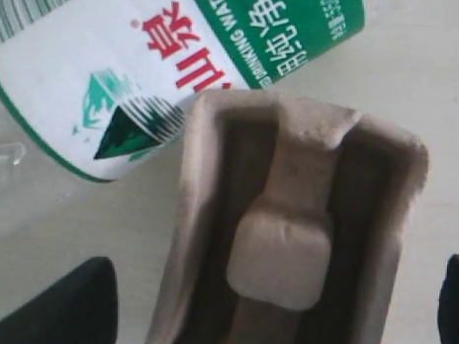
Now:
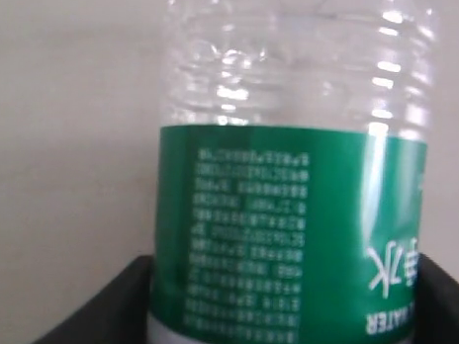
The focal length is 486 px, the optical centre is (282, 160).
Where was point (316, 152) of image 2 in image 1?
out of view
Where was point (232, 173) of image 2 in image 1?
out of view
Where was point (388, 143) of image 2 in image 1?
out of view
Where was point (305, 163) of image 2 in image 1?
out of view
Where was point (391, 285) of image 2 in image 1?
moved
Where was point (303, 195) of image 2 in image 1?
out of view
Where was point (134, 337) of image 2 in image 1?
on the gripper
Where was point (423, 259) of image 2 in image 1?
on the gripper
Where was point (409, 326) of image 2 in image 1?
on the gripper
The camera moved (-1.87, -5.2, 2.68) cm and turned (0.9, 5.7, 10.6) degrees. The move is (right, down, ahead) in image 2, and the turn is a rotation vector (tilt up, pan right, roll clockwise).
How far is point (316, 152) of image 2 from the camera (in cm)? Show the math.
Same point in image 1: out of view, so can't triangulate
Depth ≈ 8.2 cm
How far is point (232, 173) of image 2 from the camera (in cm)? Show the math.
Same point in image 1: out of view, so can't triangulate
Depth ≈ 8.3 cm
